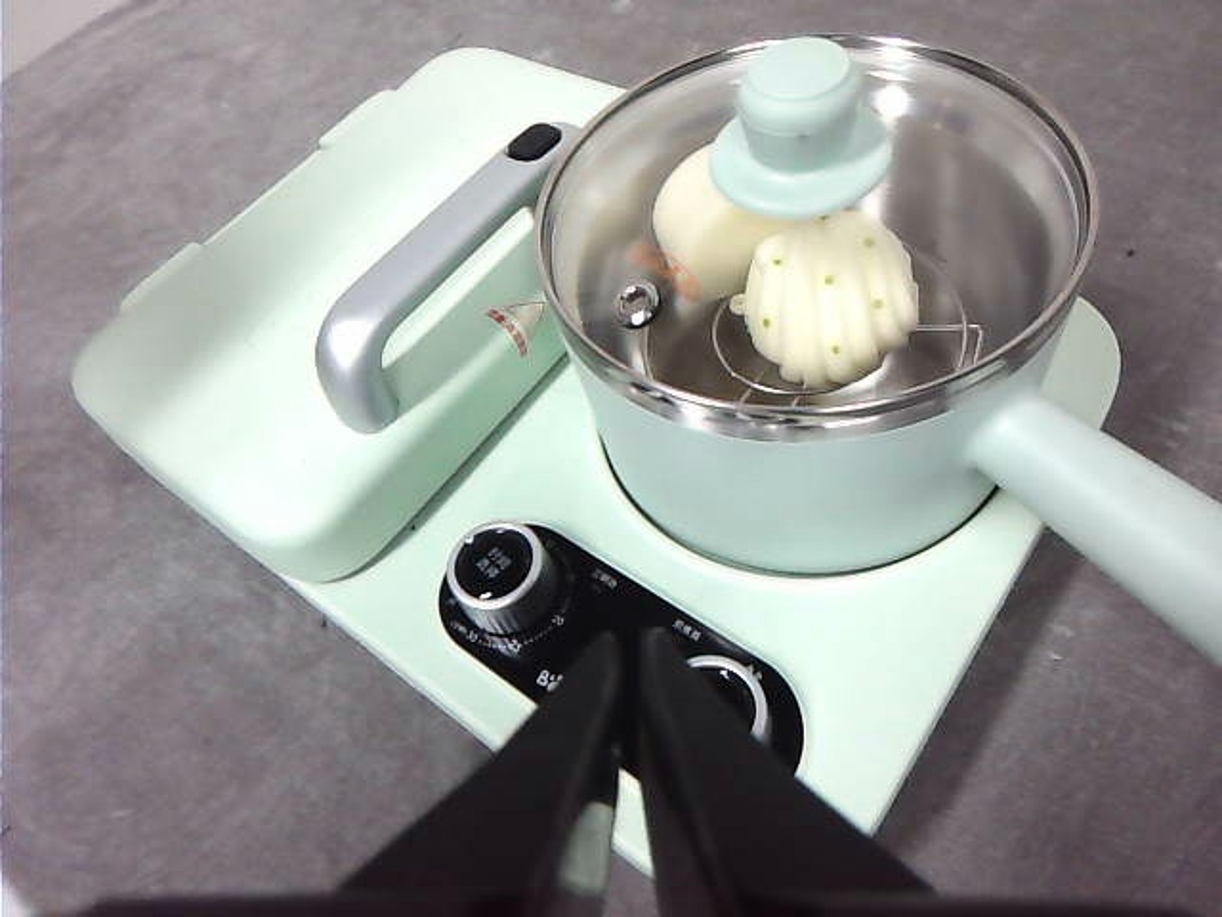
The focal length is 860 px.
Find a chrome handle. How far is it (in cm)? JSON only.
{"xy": [411, 297], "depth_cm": 29.0}
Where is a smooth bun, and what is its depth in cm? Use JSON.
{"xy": [705, 222], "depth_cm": 29.0}
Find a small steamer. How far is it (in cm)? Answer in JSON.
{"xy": [823, 449], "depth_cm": 22.0}
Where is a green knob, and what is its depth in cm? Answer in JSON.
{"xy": [802, 119], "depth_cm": 21.5}
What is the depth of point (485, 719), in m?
0.274
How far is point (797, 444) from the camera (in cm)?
21.9
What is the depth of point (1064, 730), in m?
0.296
